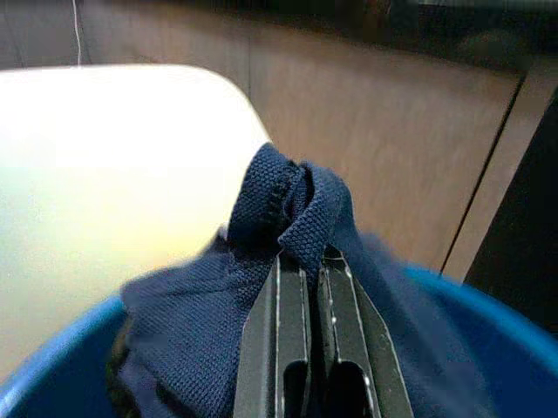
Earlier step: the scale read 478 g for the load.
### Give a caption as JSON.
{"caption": "A gripper pinching a navy cloth above a blue rim, with a wood-look panel behind"}

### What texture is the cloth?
Fine woven or knit texture

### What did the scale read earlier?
The scale read 478 g.

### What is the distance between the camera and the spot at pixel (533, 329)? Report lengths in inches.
about 8.8 in

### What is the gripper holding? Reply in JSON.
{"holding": "dark blue fabric"}

